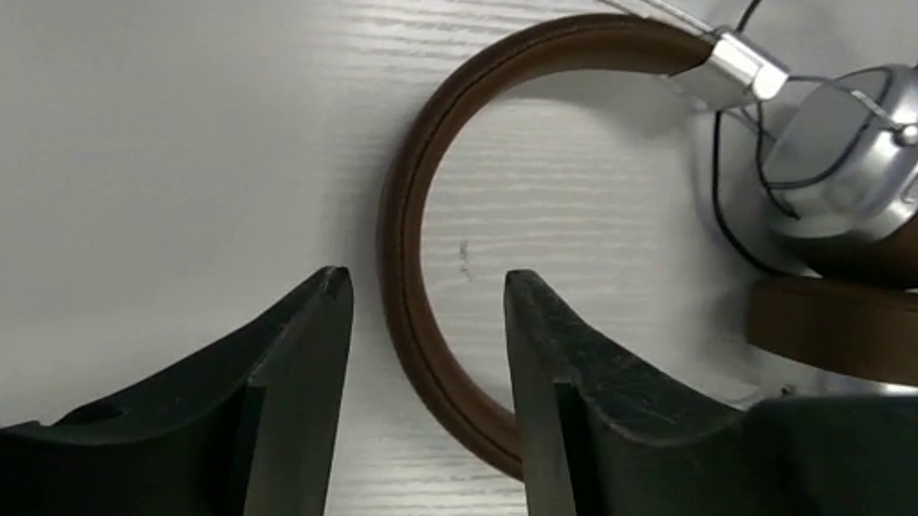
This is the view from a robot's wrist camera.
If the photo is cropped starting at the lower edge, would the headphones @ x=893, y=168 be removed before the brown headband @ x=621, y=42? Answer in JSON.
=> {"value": "yes"}
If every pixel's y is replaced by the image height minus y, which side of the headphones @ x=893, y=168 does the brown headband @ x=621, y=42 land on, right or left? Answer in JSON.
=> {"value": "left"}
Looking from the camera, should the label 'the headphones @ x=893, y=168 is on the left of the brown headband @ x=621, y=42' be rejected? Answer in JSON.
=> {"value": "yes"}
